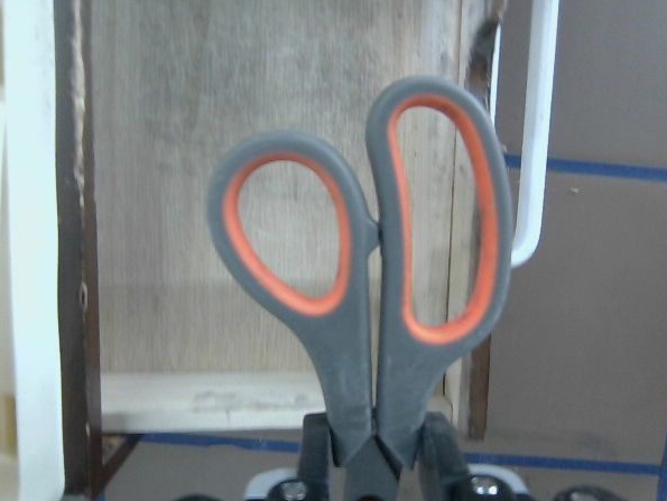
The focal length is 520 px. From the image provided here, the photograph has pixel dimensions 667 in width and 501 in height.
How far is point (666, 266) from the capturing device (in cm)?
41.3

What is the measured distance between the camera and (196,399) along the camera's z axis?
0.820 ft

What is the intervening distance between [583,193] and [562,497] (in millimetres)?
347

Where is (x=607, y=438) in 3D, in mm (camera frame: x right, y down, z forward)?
(229, 158, 431)

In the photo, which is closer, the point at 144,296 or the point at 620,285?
the point at 144,296

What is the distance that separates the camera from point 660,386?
42.6cm

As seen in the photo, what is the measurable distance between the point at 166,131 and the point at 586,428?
1.303ft

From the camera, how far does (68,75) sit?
0.601 ft

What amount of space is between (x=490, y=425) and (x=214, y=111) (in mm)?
329

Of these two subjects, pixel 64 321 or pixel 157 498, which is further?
pixel 157 498

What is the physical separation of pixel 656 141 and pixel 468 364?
0.938ft

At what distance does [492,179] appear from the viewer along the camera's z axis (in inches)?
5.47

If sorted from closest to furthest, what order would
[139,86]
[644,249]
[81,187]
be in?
[81,187] → [139,86] → [644,249]

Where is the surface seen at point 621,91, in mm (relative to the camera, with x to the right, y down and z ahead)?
(219, -121, 396)

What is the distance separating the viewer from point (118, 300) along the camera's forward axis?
278mm

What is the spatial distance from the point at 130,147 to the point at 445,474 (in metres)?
0.22

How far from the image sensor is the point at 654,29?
1.281ft

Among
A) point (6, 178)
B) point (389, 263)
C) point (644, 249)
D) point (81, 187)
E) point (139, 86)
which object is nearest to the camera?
point (389, 263)

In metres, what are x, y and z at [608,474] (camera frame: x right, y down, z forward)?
(0.232, 0.190, 0.435)

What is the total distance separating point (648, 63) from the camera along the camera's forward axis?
393 millimetres

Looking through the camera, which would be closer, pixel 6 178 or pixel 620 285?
pixel 6 178

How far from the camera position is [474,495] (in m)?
0.11

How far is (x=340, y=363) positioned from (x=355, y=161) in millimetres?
159
